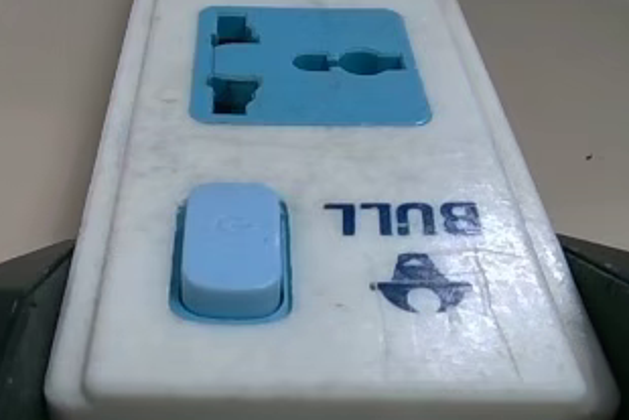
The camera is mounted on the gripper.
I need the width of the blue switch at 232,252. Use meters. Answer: 0.012
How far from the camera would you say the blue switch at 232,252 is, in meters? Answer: 0.084
